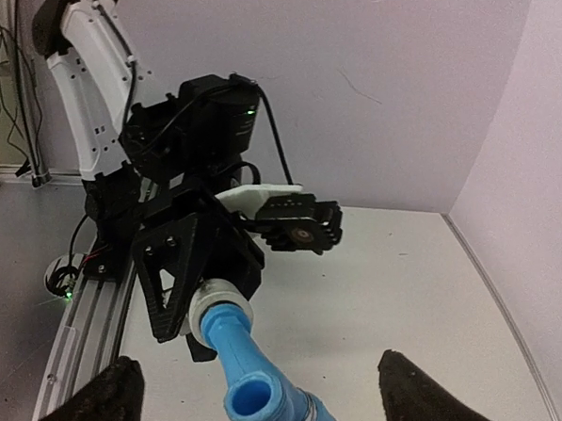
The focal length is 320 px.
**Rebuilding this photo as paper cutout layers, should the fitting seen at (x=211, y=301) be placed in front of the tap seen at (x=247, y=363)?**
No

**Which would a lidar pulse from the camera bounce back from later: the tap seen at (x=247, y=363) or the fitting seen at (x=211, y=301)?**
The fitting

